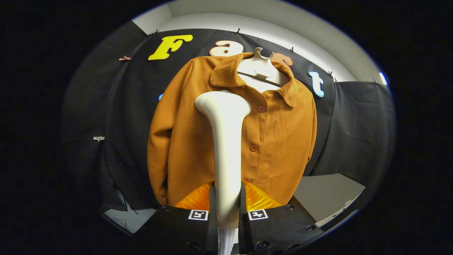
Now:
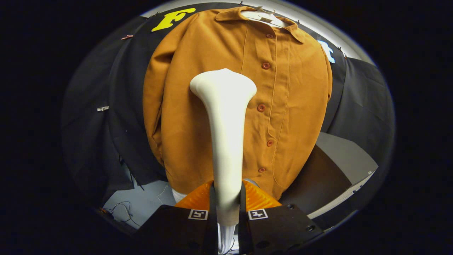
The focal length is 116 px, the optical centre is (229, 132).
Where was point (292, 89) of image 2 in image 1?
[275, 163]
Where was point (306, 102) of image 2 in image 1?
[287, 170]
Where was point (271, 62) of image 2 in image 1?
[259, 142]
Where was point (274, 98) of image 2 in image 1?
[258, 173]
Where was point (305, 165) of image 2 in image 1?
hidden
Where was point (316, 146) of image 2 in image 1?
[294, 198]
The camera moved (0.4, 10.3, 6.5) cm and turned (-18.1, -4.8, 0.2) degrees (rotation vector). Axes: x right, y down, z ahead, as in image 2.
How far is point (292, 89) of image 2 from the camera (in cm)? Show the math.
In image 1: (275, 163)
Lens distortion: too large to triangulate
Depth by eye ≈ 19.3 cm
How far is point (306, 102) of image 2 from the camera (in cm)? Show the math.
In image 1: (287, 170)
Lens distortion: too large to triangulate
Depth by eye ≈ 20.4 cm
